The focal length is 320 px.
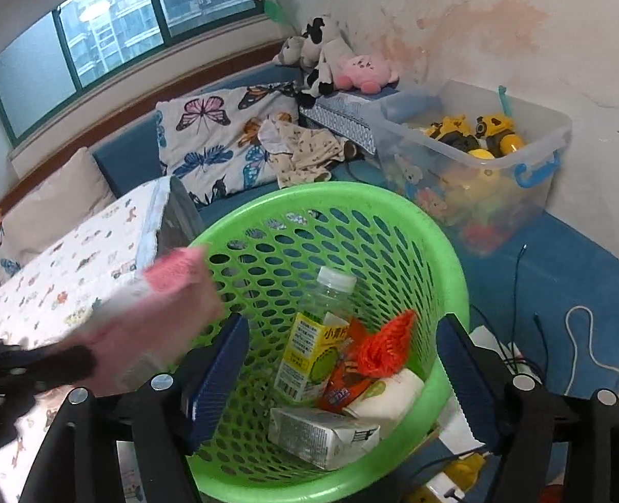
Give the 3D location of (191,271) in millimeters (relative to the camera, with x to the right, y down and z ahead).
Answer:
(-69, 12, 175)

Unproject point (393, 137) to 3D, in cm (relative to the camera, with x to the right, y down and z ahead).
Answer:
(18.5, -25.5, 65.9)

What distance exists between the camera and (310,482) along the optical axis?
0.130 m

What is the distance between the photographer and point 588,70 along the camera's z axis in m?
0.344

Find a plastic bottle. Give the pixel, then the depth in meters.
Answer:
[314, 341], 0.306 meters

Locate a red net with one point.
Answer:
(388, 341)

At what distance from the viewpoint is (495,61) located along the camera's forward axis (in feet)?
1.828

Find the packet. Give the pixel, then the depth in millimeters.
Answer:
[161,305], 162 millimeters

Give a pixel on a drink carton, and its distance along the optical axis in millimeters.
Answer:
[318,434], 245 millimeters

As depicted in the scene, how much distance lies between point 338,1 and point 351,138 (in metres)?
0.637

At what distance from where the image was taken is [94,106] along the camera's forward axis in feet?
4.821

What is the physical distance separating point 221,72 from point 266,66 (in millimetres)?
307

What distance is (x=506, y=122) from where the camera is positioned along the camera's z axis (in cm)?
53.8

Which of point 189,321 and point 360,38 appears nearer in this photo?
point 189,321

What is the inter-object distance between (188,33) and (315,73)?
1.154 m

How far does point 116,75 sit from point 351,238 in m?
2.045

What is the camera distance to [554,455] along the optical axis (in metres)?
0.288

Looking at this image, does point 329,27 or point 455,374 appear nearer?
point 455,374

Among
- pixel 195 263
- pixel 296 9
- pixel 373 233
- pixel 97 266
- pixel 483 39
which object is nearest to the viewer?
pixel 195 263

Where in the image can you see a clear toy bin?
(483,162)

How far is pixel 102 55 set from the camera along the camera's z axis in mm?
1430

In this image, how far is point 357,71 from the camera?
95.6cm
